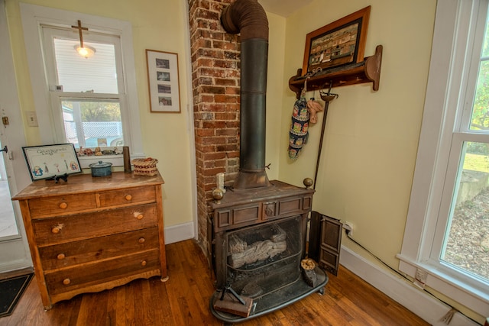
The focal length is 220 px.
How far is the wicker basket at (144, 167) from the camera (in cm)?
176.8
